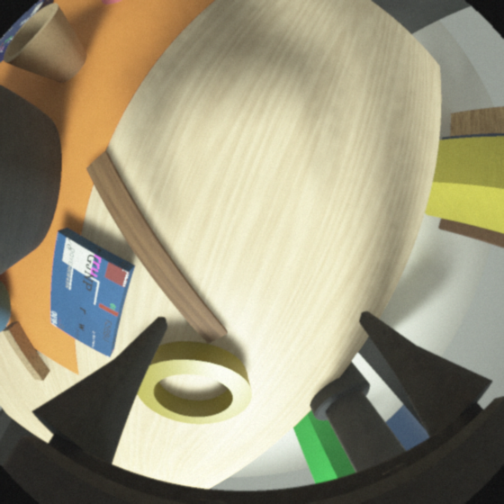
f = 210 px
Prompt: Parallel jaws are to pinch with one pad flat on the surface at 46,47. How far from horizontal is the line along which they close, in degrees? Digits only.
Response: 6

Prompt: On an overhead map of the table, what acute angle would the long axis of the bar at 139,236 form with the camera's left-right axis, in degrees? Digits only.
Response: 60

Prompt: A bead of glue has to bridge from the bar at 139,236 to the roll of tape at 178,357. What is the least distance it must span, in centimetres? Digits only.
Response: 0.5

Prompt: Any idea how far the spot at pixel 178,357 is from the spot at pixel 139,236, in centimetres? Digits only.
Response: 9.7

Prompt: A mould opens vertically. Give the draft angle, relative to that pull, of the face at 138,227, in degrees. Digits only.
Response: 90

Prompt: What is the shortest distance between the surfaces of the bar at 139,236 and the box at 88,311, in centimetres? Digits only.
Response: 0.7

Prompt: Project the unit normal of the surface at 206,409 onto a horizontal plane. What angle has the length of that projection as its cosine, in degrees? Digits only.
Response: 0

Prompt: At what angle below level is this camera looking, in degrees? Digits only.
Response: 72

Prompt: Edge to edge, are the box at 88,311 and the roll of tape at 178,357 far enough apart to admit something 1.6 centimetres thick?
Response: Yes.

